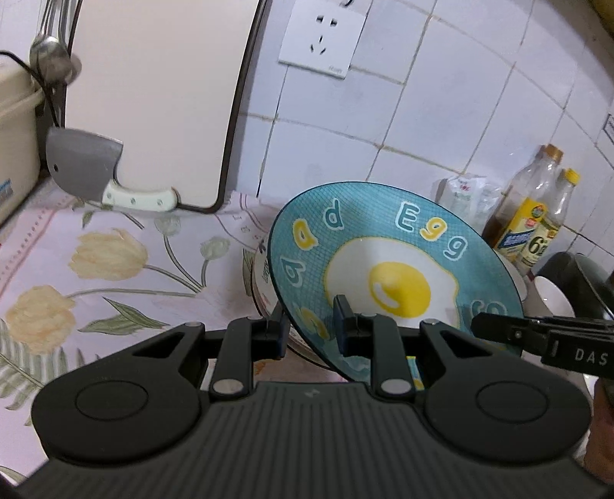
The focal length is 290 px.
<question>How far away from the viewer does the spot at (273, 101) sit?
A: 1.3 inches
B: 2.8 inches
C: 6.2 inches
D: 13.4 inches</question>
<answer>D</answer>
<question>How far away from the viewer does the spot at (259, 239) sit?
A: 9.0 inches
B: 3.7 inches
C: 5.7 inches
D: 14.2 inches</question>
<answer>D</answer>
<question>How far away from the viewer does the spot at (94, 292) sit?
A: 4.9 inches
B: 8.9 inches</question>
<answer>B</answer>
<question>How far away from the viewer does the spot at (190, 148) sit?
A: 24.7 inches
B: 12.7 inches
C: 6.5 inches
D: 3.3 inches</question>
<answer>B</answer>
<question>How far away from the viewer does the spot at (131, 332) sit?
A: 5.4 inches
B: 3.5 inches
C: 2.2 inches
D: 8.4 inches</question>
<answer>D</answer>
